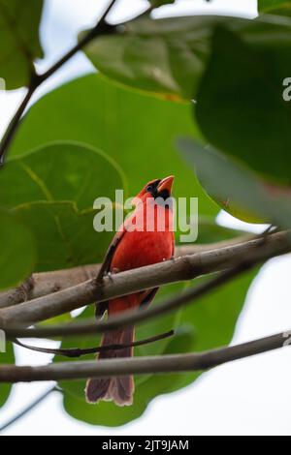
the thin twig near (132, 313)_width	1.1 centimeters
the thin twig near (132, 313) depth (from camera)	112.0 centimeters
